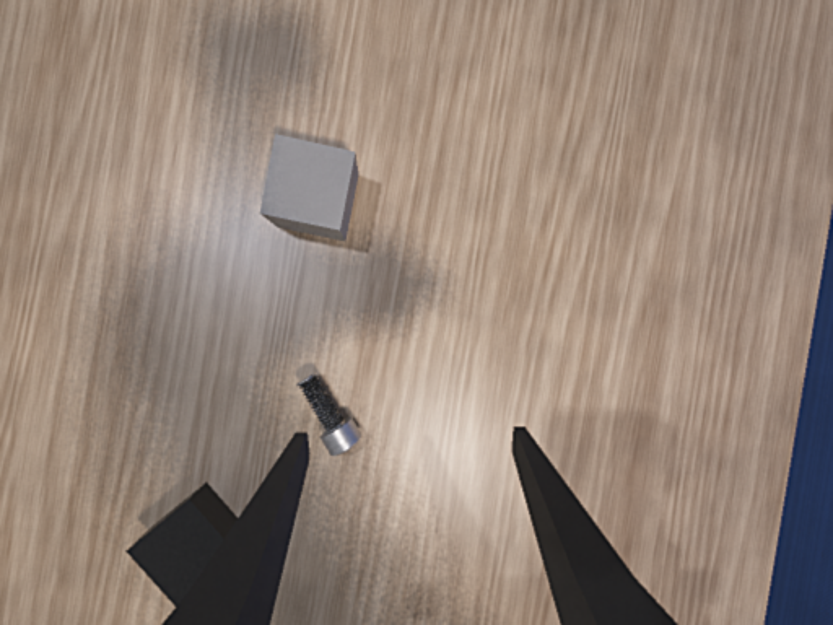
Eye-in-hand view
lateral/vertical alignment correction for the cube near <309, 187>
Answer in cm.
left by 4.4 cm / up by 5.1 cm
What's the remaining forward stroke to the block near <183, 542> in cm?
5.9 cm
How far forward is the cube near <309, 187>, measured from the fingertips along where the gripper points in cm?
11.2 cm
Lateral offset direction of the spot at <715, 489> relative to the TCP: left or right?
right
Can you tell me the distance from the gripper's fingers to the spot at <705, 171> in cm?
24.1 cm
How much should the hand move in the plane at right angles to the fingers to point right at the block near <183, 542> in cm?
left by 10.7 cm / down by 10.4 cm
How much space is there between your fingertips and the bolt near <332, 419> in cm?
11.5 cm
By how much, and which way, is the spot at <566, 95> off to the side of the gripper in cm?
right by 8.8 cm
